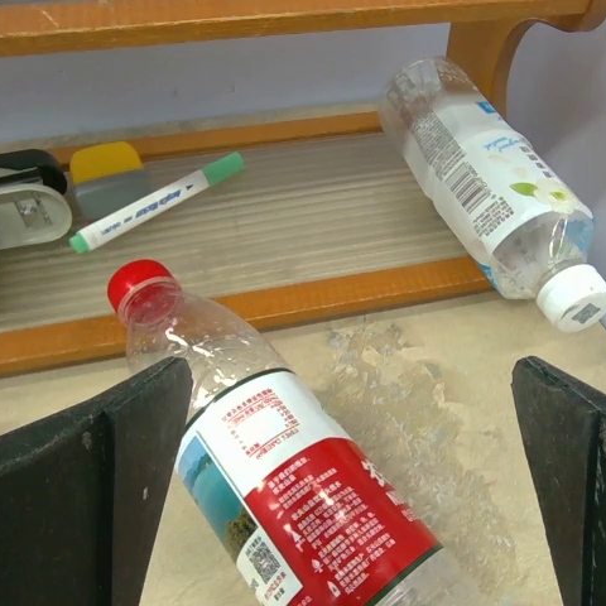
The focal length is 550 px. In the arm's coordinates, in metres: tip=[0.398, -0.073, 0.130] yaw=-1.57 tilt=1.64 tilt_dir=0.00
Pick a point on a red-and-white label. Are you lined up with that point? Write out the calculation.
Red-and-white label: pixel (321, 533)
Going straight down, the gripper lands at: (351, 467)
Gap right in the picture: about -0.010 m
Gap up in the picture: about -0.024 m
Picture right, in the arm's axes = (cos(yaw), sin(yaw)) = (cos(-1.57), sin(-1.57)) = (0.001, -1.000)
Picture up, in the arm's axes = (-sin(yaw), cos(yaw)) = (1.000, 0.001)
Move = gap right * picture right + gap up * picture up = -0.010 * (0.001, -1.000) + (-0.024) * (1.000, 0.001) = (-0.024, 0.010) m
New position = tip + move = (0.398, -0.073) + (-0.024, 0.010) = (0.374, -0.063) m
Length of the move = sqrt((-0.024)^2 + 0.010^2) = 0.026 m
Lined up (within 0.02 m)? 0.026 >= 0.02, so no
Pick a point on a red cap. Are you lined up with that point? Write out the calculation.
Red cap: pixel (139, 270)
Going straight down, the gripper lands at: (351, 467)
Gap right in the picture: about -0.103 m
Gap up in the picture: about 0.101 m
Picture right, in the arm's axes = (cos(yaw), sin(yaw)) = (cos(-1.57), sin(-1.57)) = (0.001, -1.000)
Picture up, in the arm's axes = (-sin(yaw), cos(yaw)) = (1.000, 0.001)
Move = gap right * picture right + gap up * picture up = -0.103 * (0.001, -1.000) + 0.101 * (1.000, 0.001) = (0.101, 0.103) m
New position = tip + move = (0.398, -0.073) + (0.101, 0.103) = (0.499, 0.030) m
Length of the move = sqrt(0.101^2 + 0.103^2) = 0.144 m
Lined up (within 0.02 m)? 0.144 >= 0.02, so no
